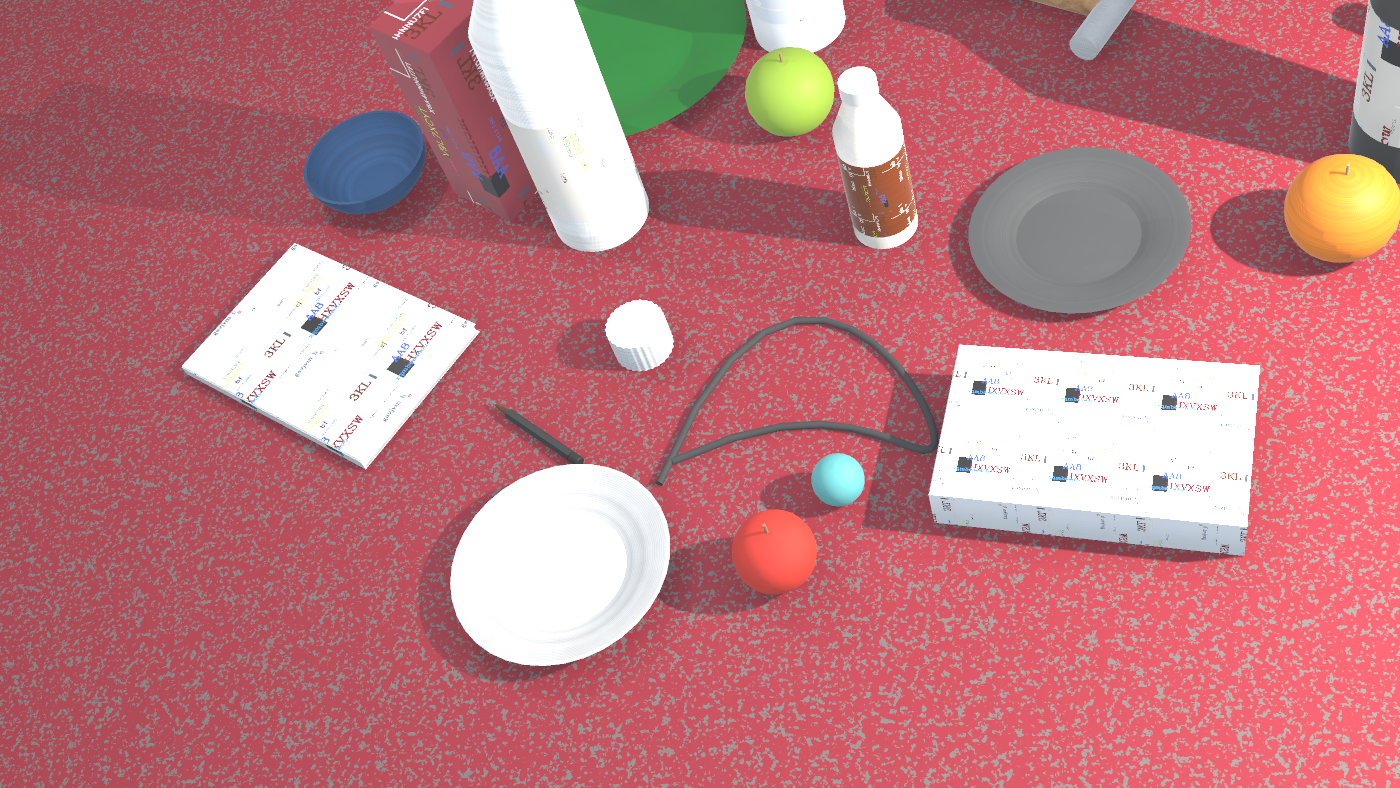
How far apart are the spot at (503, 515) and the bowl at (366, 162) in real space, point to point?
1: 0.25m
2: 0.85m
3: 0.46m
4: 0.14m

3

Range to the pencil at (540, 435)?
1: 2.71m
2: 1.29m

2

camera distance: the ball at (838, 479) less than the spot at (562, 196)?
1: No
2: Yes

2

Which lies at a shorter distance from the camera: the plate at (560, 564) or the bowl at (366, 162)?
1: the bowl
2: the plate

2

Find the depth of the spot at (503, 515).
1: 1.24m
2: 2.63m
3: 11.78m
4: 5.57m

1

